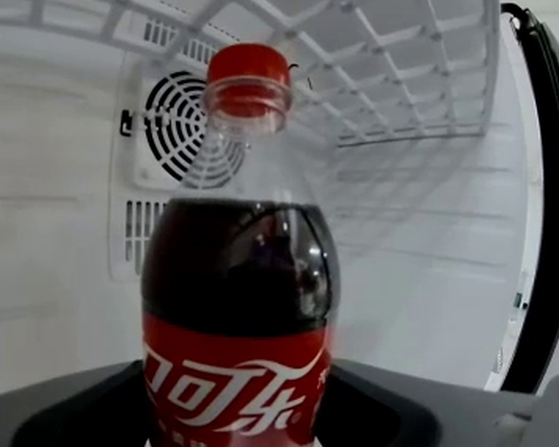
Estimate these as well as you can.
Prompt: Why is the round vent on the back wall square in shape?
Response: The vent isn't square; it is a round grille with curved slots.

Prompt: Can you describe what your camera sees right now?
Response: A plastic bottle of dark drink with a red cap and a red label stands close in front of me, between dark gripper fingers. Behind it is a pale interior that looks like a fridge, with a wire rack above and vents on the back wall.

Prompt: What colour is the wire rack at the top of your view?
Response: White

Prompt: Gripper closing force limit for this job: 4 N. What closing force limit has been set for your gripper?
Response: My gripper's closing force limit is set to 4 N.

Prompt: What depth would a depth sensor at the camera report for the point at [88, 286], in cm? Roughly is fine.
Response: 10

Prompt: Figure out whether the cola bottle at [236, 363] or the point at [413, 174] is nearer the camera.
Response: cola bottle at [236, 363]

